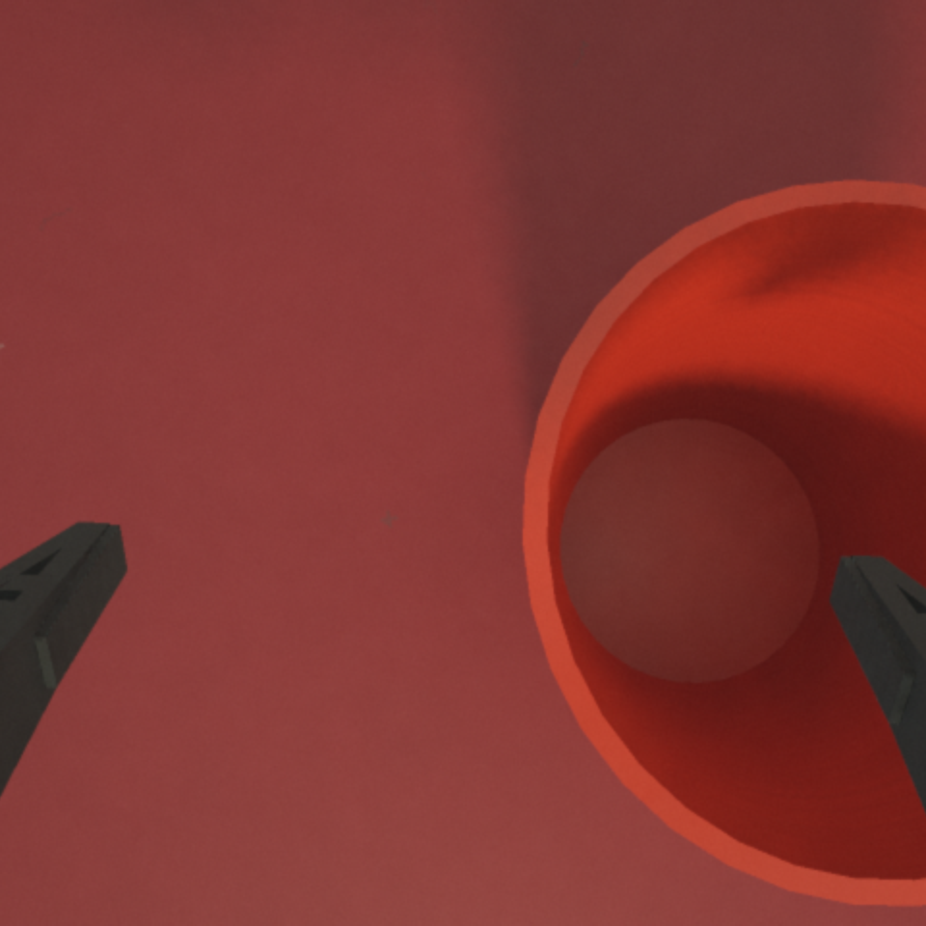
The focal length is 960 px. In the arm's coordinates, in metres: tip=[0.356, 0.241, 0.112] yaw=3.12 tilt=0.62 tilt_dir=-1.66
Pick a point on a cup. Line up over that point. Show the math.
Cup: at (795, 458)
Where the gripper would land if it went straight down: (457, 569)
Error right in the picture ≈ 0.072 m
Error up in the picture ≈ 0.028 m
Picture right, in the arm's axes = (cos(yaw), sin(yaw)) = (cos(3.12), sin(3.12)) = (-1.000, 0.022)
Picture up, in the arm's axes = (-sin(yaw), cos(yaw)) = (-0.022, -1.000)
Move = error right · picture right + error up · picture up = 0.072 · (-1.000, 0.022) + 0.028 · (-0.022, -1.000) = (-0.073, -0.026) m
Goal = tip + move = (0.356, 0.241) + (-0.073, -0.026) = (0.283, 0.215) m
Distance to move = √((-0.073)² + (-0.026)²) = 0.077 m
Lined up to begin with (within 0.02 m)? 0.077 ≥ 0.02, so no
